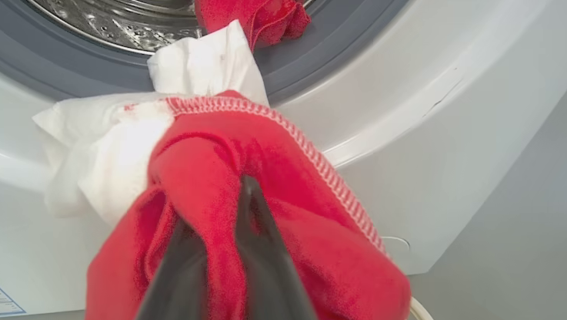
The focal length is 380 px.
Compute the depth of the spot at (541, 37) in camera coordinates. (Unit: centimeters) 25.7 centimeters
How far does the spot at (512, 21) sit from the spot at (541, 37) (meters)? 0.024 meters
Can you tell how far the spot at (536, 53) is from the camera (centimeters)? 26.7 centimeters
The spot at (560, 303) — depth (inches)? 20.2 inches
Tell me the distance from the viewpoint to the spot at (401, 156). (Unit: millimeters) 320 millimeters
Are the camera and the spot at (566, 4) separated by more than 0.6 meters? No
